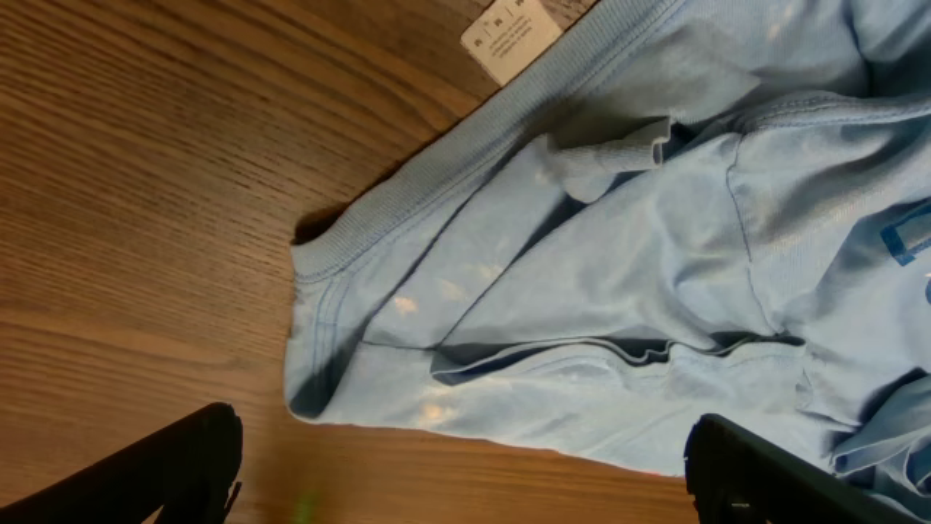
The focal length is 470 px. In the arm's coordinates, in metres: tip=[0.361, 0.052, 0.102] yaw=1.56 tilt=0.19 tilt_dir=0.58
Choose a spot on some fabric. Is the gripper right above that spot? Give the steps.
Fabric: at (613, 274)
Going straight down, the gripper lands at: (437, 189)
Error right in the image: about 0.077 m
Error up in the image: about -0.041 m
Image right, in the arm's axes = (cos(yaw), sin(yaw)) = (cos(1.56), sin(1.56)) = (0.011, 1.000)
Image up, in the arm's axes = (-sin(yaw), cos(yaw)) = (-1.000, 0.011)
Move = error right * image right + error up * image up = 0.077 * (0.011, 1.000) + (-0.041) * (-1.000, 0.011) = (0.042, 0.077) m
Goal = tip + move = (0.361, 0.052) + (0.042, 0.077) = (0.403, 0.129) m
Distance to move = sqrt(0.042^2 + 0.077^2) = 0.088 m
Lined up (within 0.02 m)? 0.088 >= 0.02, so no
